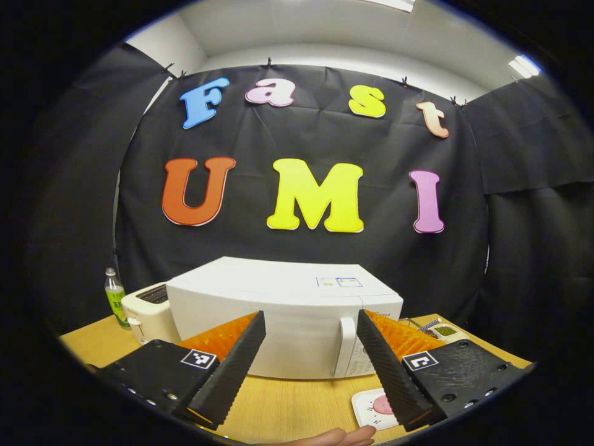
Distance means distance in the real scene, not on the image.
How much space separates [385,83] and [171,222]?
1343 millimetres

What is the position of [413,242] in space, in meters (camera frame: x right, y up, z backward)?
(0.485, -0.092, -0.721)

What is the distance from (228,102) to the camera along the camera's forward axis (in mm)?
735

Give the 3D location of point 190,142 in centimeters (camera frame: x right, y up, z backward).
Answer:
(-47.9, 39.6, -71.5)

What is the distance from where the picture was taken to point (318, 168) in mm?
744

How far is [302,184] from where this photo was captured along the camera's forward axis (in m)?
0.736

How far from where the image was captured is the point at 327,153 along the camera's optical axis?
749 millimetres

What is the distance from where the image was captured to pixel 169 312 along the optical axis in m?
0.319

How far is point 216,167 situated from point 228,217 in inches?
9.12

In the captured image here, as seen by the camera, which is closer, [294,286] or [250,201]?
[294,286]

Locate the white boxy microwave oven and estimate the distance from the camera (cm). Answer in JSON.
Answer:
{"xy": [270, 316], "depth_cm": 26.9}

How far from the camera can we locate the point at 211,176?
712 millimetres

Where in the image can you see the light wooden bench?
(288, 406)

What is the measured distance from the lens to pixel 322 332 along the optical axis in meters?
0.266

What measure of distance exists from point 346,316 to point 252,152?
28.17 inches

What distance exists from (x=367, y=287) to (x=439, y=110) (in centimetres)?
122.9

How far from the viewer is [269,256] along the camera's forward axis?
72.0cm
